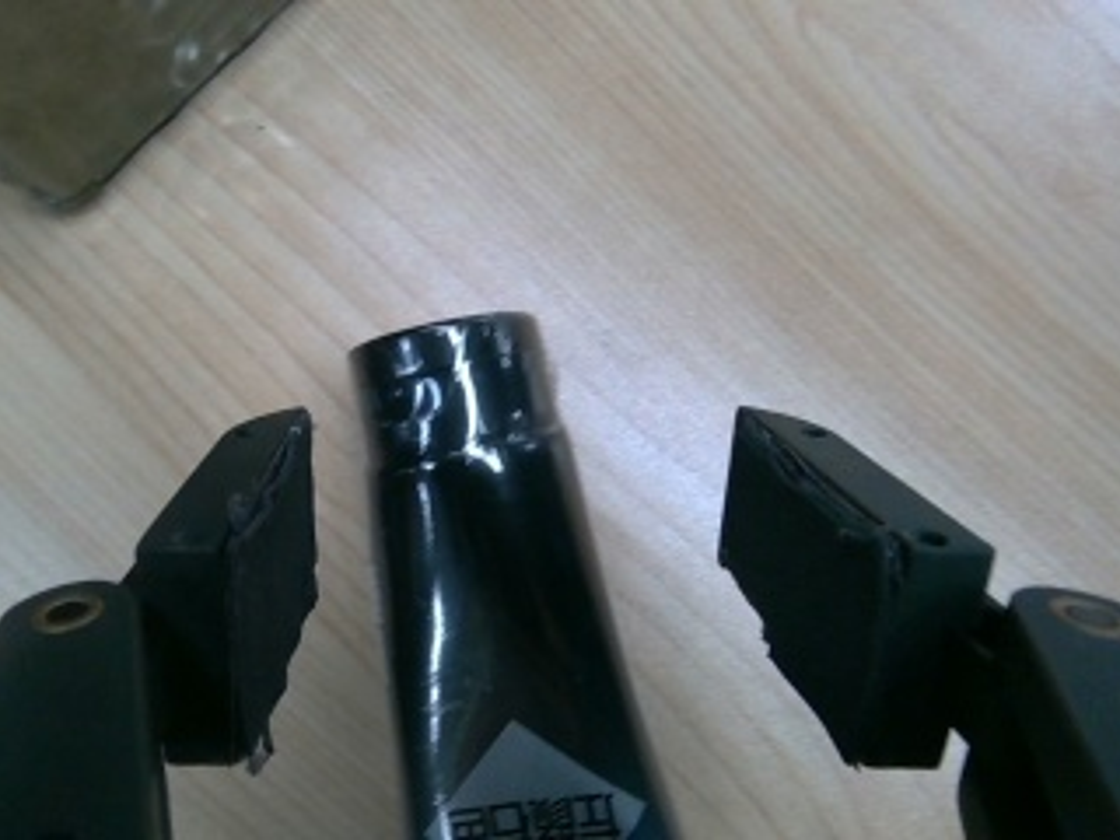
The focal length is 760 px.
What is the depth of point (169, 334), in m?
0.177
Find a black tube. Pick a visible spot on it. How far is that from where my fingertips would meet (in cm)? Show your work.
Where the fingertips would meet: at (513, 463), depth ≈ 11.2 cm
Black tube: at (523, 743), depth ≈ 12.4 cm
Forward = object depth − fingertip depth = 12.4 − 11.2 = 1.2 cm
Right of the fingertips ≈ 0.3 cm
Down from the fingertips ≈ 4.7 cm
Straight-line distance = √(forward² + right² + down²) = √(1.2² + 0.3² + 4.7²) = 4.9 cm
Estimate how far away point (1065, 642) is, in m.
0.061
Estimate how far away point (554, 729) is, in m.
0.125
